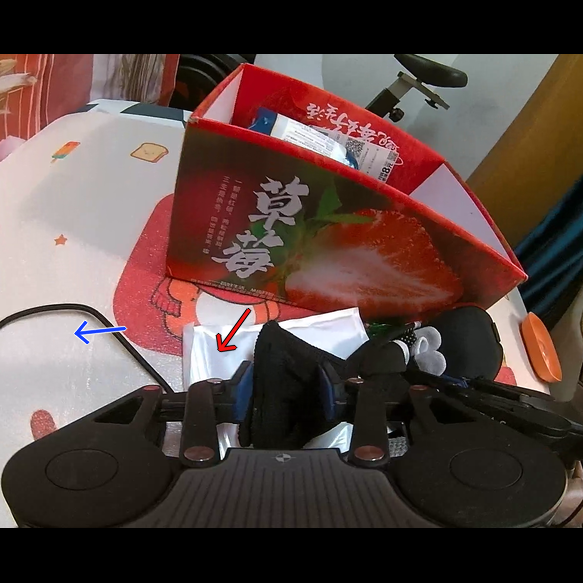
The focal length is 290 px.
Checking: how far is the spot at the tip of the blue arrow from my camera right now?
Looks like 15.5 centimetres.
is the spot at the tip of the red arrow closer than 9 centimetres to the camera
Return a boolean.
False
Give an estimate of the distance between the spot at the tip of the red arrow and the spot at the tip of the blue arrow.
10.5 centimetres or so.
